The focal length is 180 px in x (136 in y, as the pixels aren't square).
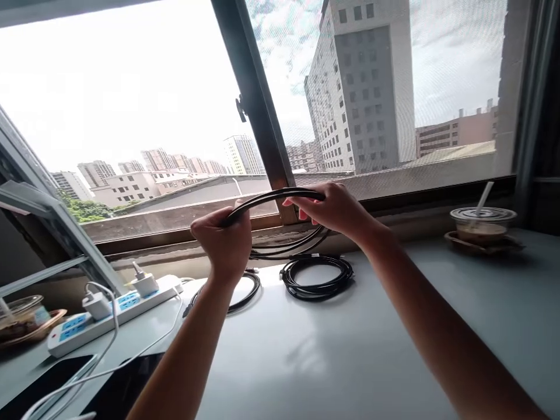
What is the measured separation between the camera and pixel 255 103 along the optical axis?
0.450 m

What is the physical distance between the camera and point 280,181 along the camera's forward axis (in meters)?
0.499

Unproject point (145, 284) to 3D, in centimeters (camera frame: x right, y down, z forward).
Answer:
(-31.7, 23.2, 44.7)

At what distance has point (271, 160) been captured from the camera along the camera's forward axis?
0.486 m

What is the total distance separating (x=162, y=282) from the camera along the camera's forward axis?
51.0 cm

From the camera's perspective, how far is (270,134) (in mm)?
472

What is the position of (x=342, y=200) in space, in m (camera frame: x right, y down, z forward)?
(0.070, -0.014, 0.201)

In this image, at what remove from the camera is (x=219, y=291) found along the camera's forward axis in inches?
7.40

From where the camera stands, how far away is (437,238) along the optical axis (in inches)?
17.57

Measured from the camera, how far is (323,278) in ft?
1.416

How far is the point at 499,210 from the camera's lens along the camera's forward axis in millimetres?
365
